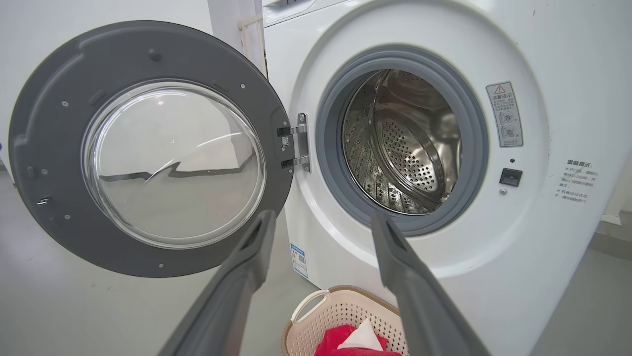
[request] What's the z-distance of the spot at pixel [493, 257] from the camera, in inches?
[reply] About 13.3 in
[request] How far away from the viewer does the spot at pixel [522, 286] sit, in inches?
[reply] About 12.5 in
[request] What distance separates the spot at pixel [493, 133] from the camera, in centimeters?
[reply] About 30.9 cm
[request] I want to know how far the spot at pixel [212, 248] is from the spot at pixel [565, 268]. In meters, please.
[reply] About 0.567 m
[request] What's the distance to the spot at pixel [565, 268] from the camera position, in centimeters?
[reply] About 27.8 cm
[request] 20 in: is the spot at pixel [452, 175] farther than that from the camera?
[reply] Yes
